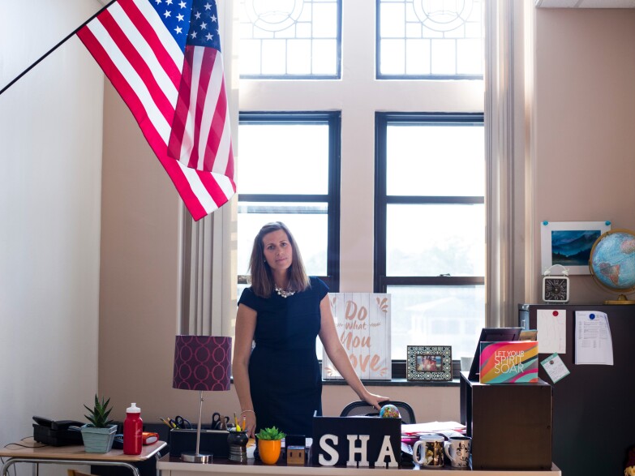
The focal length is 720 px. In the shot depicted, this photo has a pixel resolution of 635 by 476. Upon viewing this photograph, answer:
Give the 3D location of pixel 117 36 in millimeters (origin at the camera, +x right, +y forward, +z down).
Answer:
(-813, 2923, -816)

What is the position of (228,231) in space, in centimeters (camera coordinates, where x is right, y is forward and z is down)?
(-60, 484, -4)

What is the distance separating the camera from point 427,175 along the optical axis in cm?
507

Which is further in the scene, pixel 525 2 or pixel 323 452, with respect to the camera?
pixel 525 2

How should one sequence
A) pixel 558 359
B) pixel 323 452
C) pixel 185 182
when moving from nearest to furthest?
pixel 323 452 → pixel 185 182 → pixel 558 359

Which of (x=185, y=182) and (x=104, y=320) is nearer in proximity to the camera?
(x=185, y=182)

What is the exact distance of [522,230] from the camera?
15.7 ft

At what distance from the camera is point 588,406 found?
4.11 metres

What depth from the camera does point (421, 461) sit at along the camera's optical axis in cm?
270

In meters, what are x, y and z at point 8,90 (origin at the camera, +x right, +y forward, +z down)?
(-1.51, 3.51, -0.72)

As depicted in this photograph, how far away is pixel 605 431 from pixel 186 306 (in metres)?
2.71

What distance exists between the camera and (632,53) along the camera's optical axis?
4.56 metres

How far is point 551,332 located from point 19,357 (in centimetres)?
289

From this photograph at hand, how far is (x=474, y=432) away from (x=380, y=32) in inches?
130

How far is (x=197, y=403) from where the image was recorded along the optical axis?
4716 millimetres

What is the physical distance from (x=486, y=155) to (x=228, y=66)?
6.01 ft

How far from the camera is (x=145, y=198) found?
15.9 feet

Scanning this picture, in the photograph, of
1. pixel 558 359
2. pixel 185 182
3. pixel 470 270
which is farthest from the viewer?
pixel 470 270

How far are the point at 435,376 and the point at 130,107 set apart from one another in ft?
9.17

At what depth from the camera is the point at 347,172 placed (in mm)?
4943

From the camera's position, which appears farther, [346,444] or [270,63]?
[270,63]

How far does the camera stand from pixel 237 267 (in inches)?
192

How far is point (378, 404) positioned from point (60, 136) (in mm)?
2354
